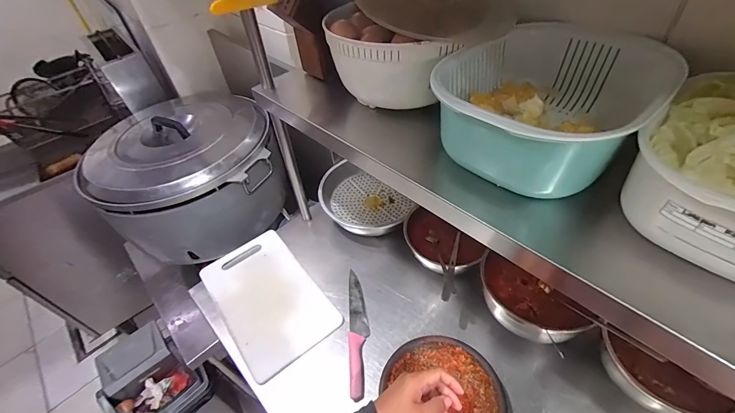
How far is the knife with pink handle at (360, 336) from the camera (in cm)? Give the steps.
Opposite edges: (357, 276), (355, 402)
Physical size ≈ 25.0 cm
Apparent size = √((357 − 355)² + (402 − 276)²) = 126 px
Focal length ≈ 340 px
Depth = focal length × physical size ÷ apparent size = 340 × 25.0 ÷ 126 = 67.5 cm
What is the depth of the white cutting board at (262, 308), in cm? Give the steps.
Opposite edges: (228, 253), (303, 355)
Physical size ≈ 27.7 cm
Apparent size = √((303 − 228)² + (355 − 253)²) = 127 px
Depth = focal length × physical size ÷ apparent size = 340 × 27.7 ÷ 127 = 74.2 cm
